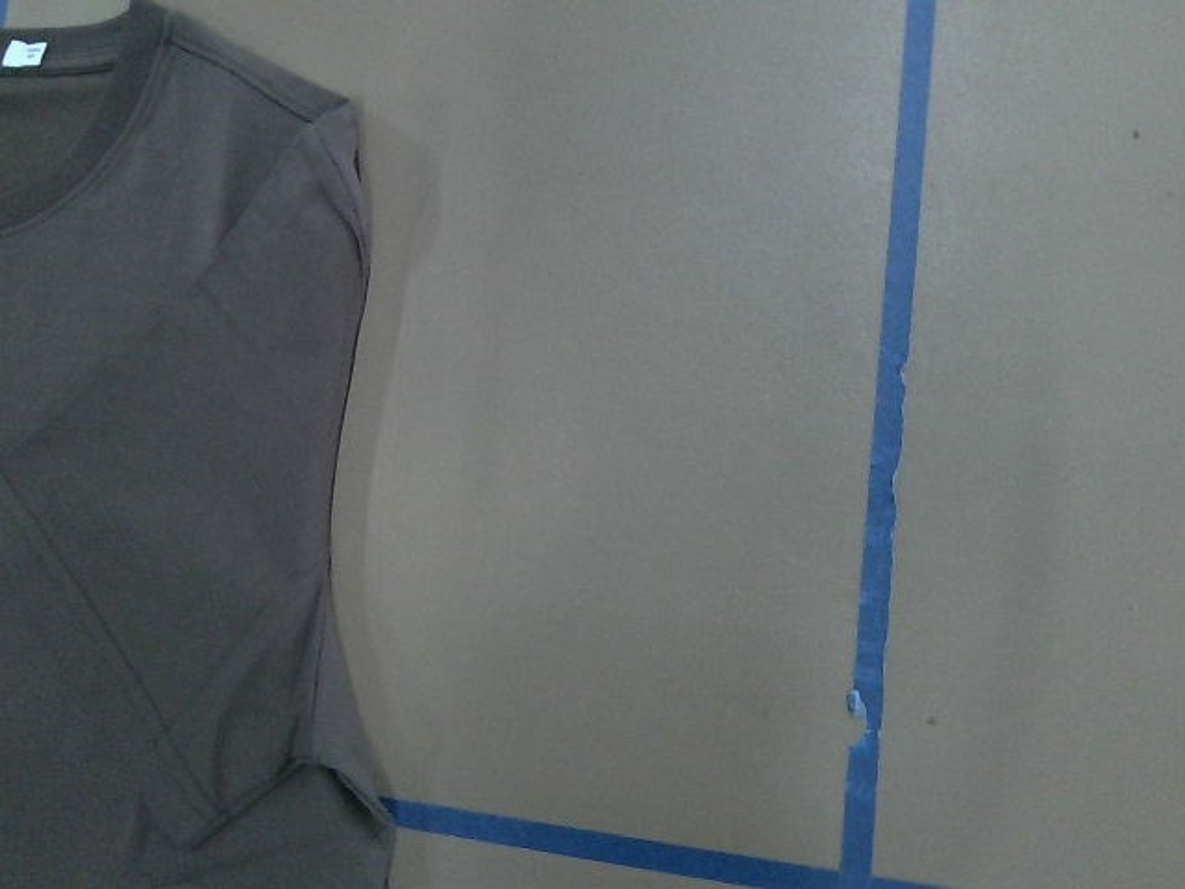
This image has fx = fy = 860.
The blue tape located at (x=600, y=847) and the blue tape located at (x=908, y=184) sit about 261 mm from each other.
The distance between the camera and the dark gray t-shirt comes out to 355 mm.
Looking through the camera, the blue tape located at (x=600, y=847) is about 298 mm away.
